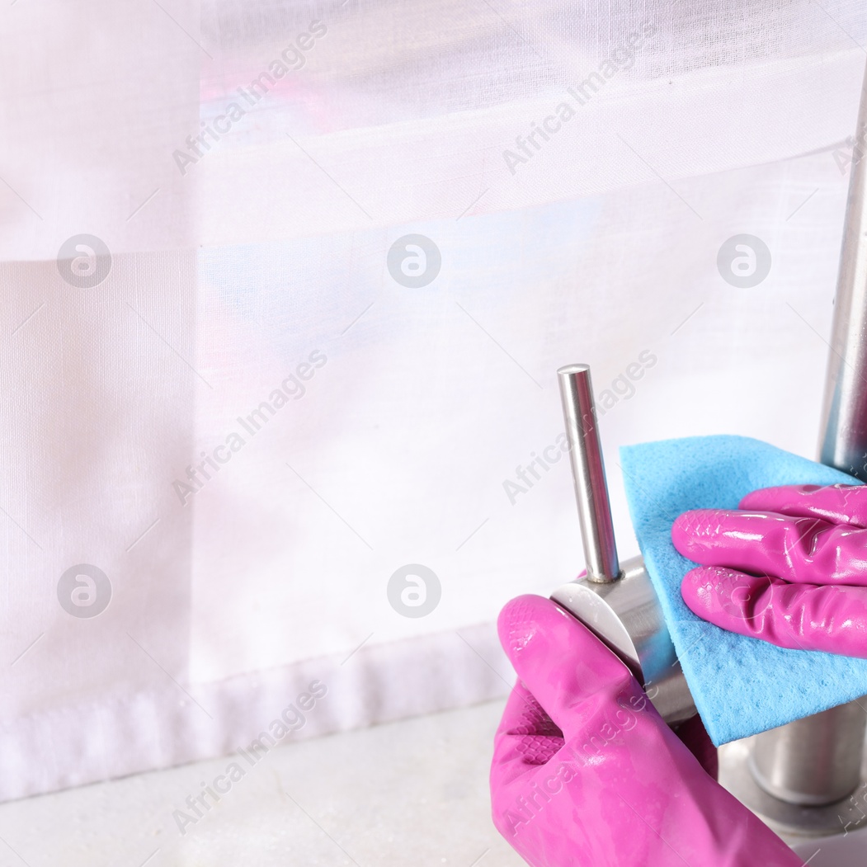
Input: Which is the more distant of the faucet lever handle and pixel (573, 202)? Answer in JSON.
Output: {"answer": "pixel (573, 202)"}
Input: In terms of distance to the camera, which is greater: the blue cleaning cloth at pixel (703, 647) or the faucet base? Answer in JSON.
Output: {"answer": "faucet base"}
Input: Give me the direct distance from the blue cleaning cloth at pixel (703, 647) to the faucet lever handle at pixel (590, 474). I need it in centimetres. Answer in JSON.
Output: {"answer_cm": 5.9}
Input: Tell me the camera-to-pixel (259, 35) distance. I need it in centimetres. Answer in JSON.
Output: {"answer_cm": 39.8}
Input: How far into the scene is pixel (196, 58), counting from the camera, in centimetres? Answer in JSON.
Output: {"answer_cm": 39.6}
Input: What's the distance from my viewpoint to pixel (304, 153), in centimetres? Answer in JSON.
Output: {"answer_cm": 41.6}
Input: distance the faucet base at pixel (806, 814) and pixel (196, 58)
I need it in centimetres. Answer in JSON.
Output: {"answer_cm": 32.8}
